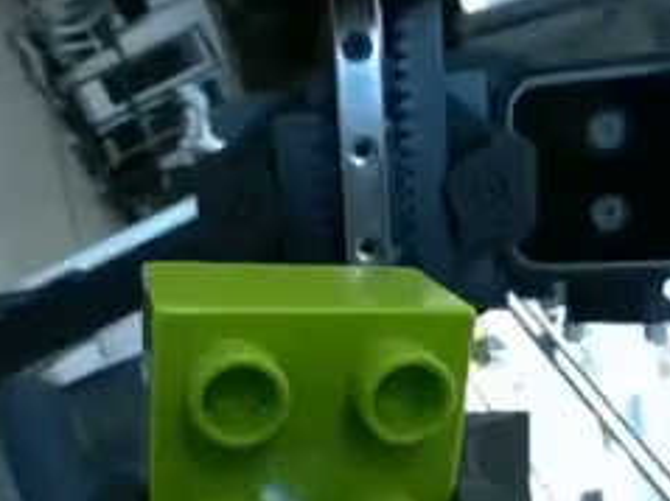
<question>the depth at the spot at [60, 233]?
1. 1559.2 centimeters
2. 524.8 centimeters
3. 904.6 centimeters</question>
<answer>2</answer>
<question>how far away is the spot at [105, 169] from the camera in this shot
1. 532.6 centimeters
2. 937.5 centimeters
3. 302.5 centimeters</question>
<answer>1</answer>
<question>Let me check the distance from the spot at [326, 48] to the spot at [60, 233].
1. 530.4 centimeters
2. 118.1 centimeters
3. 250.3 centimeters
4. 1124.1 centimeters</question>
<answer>1</answer>
